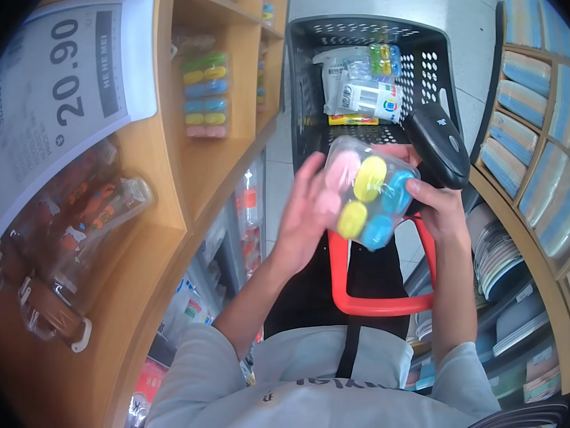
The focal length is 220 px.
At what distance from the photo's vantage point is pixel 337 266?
1.325 feet

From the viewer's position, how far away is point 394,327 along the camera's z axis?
417mm

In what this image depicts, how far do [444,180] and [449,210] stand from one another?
1.36 inches

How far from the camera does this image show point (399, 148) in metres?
0.228

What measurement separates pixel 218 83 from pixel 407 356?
814 millimetres

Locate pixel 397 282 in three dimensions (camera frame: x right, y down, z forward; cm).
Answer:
(31.9, 19.2, 54.5)

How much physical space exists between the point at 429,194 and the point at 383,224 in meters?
0.073

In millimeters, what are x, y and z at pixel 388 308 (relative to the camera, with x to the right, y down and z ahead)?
(183, 166, 336)

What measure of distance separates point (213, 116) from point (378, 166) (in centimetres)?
43.2

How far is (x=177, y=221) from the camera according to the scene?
0.286 m

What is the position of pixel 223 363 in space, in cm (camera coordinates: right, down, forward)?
(-9.1, 21.3, 25.4)

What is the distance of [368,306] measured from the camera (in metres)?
0.344

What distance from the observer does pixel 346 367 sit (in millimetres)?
343

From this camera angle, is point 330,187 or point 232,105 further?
point 232,105

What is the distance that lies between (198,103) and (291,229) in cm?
41.9

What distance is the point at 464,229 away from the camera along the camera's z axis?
0.210 meters

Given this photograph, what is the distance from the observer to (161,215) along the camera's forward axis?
286mm

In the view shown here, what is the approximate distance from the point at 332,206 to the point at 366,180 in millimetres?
58

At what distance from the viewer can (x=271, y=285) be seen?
0.986 ft
